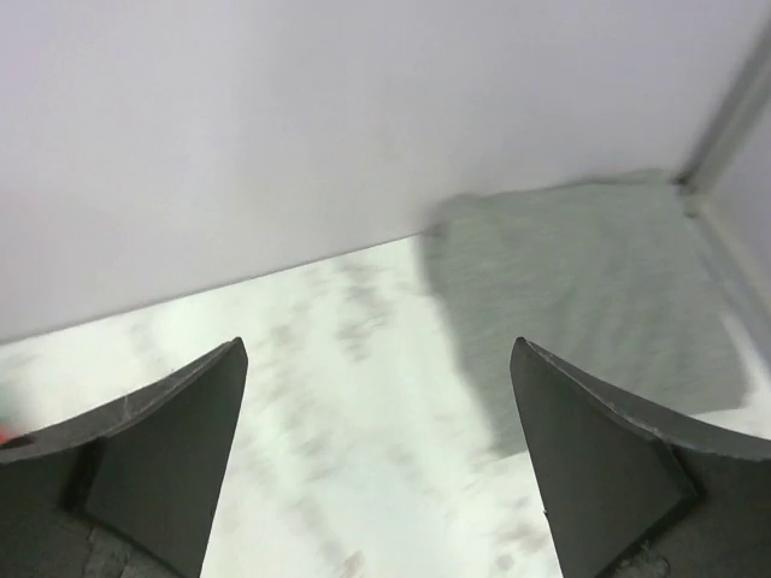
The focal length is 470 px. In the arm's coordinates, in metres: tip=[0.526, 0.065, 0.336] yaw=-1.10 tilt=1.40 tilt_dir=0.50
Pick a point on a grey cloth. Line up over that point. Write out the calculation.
Grey cloth: pixel (587, 270)
Going straight down, the gripper lands at: (436, 492)
Gap right in the image ~ 0.175 m
Gap up in the image ~ 0.215 m
Image right, in the arm's axes = (cos(yaw), sin(yaw)) = (cos(-1.10), sin(-1.10)) = (0.454, -0.891)
Image up, in the arm's axes = (-sin(yaw), cos(yaw)) = (0.891, 0.454)
Move = gap right * image right + gap up * image up = 0.175 * (0.454, -0.891) + 0.215 * (0.891, 0.454) = (0.271, -0.058) m
Target = tip + move = (0.526, 0.065) + (0.271, -0.058) = (0.797, 0.007) m
Distance to move = sqrt(0.271**2 + (-0.058)**2) = 0.277 m
Lined up already (within 0.02 m)? 0.277 >= 0.02, so no
